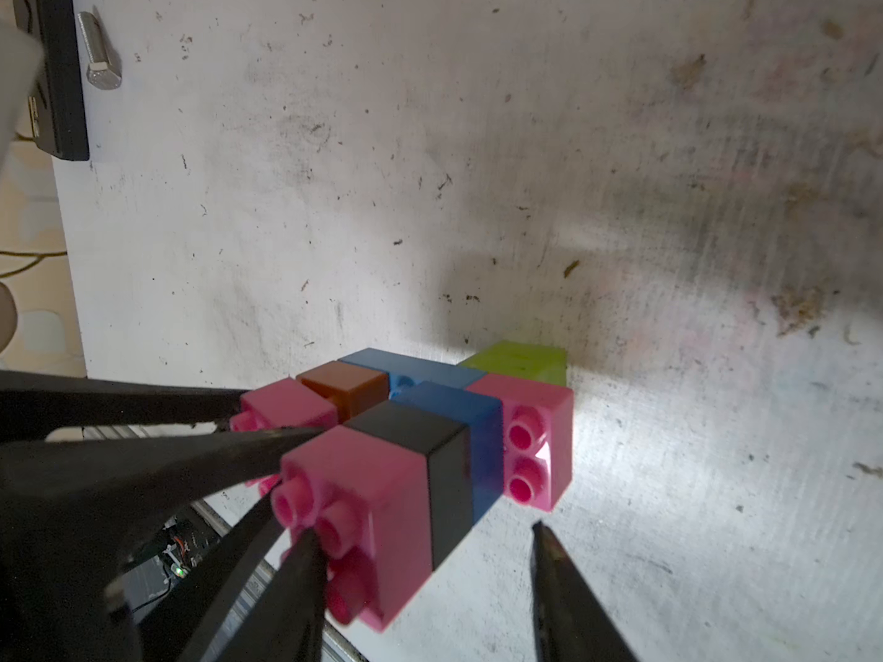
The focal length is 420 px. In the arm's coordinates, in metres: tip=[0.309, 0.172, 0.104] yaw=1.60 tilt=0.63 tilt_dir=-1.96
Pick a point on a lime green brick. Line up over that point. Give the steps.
Lime green brick: at (518, 363)
Going straight down, the gripper lands at: (516, 457)
Gap right in the image ≈ -0.016 m
Gap up in the image ≈ 0.015 m
Image right, in the arm's axes = (cos(yaw), sin(yaw)) = (cos(1.60), sin(1.60)) = (-0.029, 1.000)
Image up, in the arm's axes = (-sin(yaw), cos(yaw)) = (-1.000, -0.029)
Move = gap right · image right + gap up · image up = -0.016 · (-0.029, 1.000) + 0.015 · (-1.000, -0.029) = (-0.015, -0.016) m
New position = tip + move = (0.309, 0.172) + (-0.015, -0.016) = (0.294, 0.156) m
Distance to move = √((-0.015)² + (-0.016)²) = 0.022 m
Lined up before moving (within 0.02 m)? 0.022 ≥ 0.02, so no
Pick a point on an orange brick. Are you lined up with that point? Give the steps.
Orange brick: at (341, 382)
Going straight down, the gripper lands at: (516, 457)
Gap right in the image ≈ -0.068 m
Gap up in the image ≈ 0.011 m
Image right, in the arm's axes = (cos(yaw), sin(yaw)) = (cos(1.60), sin(1.60)) = (-0.029, 1.000)
Image up, in the arm's axes = (-sin(yaw), cos(yaw)) = (-1.000, -0.029)
Move = gap right · image right + gap up · image up = -0.068 · (-0.029, 1.000) + 0.011 · (-1.000, -0.029) = (-0.009, -0.068) m
New position = tip + move = (0.309, 0.172) + (-0.009, -0.068) = (0.300, 0.104) m
Distance to move = √((-0.009)² + (-0.068)²) = 0.069 m
Lined up (within 0.02 m)? 0.069 ≥ 0.02, so no
